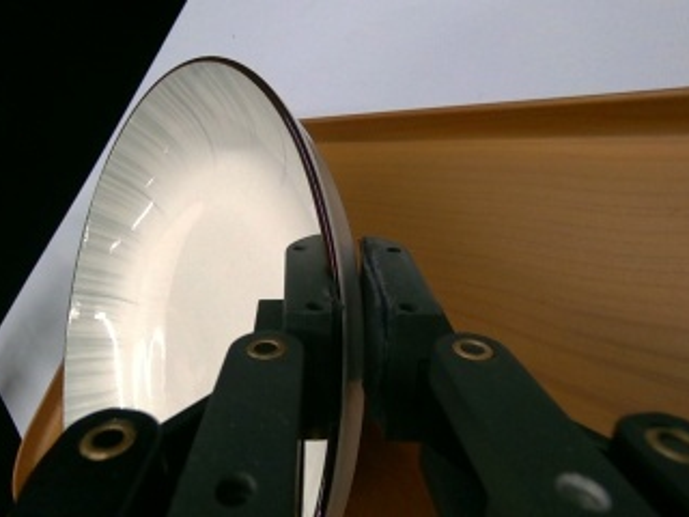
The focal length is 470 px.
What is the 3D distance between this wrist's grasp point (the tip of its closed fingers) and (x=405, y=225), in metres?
0.088

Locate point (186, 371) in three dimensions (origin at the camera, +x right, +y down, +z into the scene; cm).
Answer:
(-6.2, 4.4, 17.8)

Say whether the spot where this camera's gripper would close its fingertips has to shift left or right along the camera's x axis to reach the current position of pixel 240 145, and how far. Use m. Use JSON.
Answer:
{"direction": "left", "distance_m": 0.035}

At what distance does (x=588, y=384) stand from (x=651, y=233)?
4.7 centimetres

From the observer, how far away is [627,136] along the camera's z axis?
0.509 feet

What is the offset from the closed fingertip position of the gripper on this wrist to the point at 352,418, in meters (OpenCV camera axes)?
(0.003, 0.022, -0.028)

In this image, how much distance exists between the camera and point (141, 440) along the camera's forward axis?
54 mm

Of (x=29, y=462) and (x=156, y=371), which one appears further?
(x=29, y=462)

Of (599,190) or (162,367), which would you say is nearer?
(599,190)

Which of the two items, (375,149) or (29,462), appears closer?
(375,149)

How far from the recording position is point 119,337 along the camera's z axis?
19.8cm

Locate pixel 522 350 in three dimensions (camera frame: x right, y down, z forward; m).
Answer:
(0.053, 0.028, 0.147)

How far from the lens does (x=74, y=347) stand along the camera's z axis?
20.2 centimetres

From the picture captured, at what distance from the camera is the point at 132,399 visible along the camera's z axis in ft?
0.629

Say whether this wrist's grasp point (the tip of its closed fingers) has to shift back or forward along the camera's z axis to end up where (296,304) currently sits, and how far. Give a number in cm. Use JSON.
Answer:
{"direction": "back", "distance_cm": 3.7}

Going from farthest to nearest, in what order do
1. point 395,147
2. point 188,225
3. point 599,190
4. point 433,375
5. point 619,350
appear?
point 395,147 → point 188,225 → point 599,190 → point 619,350 → point 433,375

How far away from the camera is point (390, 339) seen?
2.95 inches

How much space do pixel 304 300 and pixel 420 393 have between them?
0.024 metres

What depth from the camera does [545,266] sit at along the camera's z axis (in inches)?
6.07

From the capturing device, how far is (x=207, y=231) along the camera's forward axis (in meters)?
0.178

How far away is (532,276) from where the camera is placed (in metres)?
0.155

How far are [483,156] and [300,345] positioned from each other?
0.141 m

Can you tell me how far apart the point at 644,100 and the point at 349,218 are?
0.373ft

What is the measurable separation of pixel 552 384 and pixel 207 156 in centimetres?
13.7

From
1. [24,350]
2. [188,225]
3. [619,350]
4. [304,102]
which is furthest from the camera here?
[24,350]

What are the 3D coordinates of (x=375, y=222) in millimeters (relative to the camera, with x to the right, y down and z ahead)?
(13, -15, 204)
